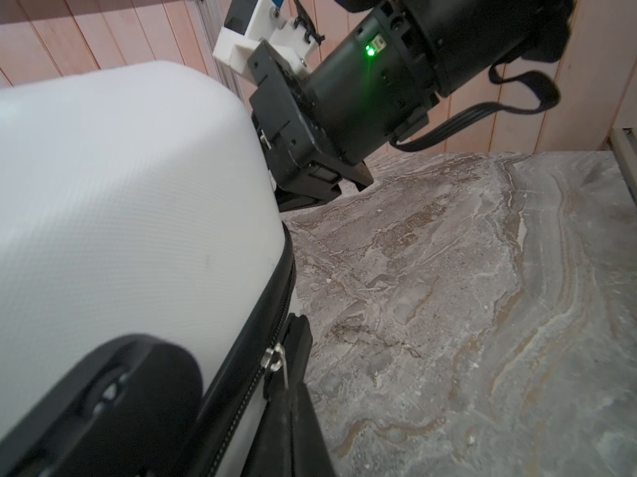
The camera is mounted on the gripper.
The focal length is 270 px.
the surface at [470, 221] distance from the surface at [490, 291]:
0.107 m
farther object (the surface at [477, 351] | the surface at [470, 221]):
The surface at [470, 221]
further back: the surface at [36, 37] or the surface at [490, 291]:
The surface at [36, 37]
